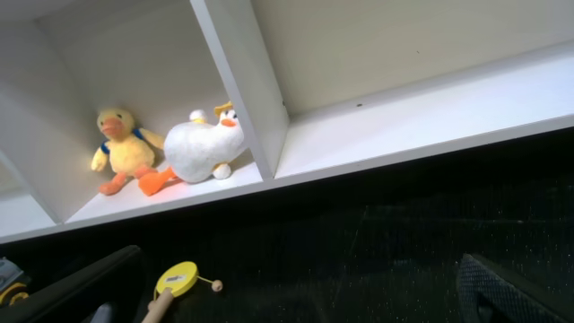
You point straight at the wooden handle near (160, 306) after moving 13.8cm left and 20.9cm down.
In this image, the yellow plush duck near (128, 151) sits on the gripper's left.
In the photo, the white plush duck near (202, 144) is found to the left of the gripper.
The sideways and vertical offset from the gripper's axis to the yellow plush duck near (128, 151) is 24.5cm left and 12.0cm down.
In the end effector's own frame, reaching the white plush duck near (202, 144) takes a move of 10.2cm left, 6.9cm down and 23.7cm forward.
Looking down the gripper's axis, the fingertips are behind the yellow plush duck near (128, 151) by 32.4cm.
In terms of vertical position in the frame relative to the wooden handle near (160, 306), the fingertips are further up.
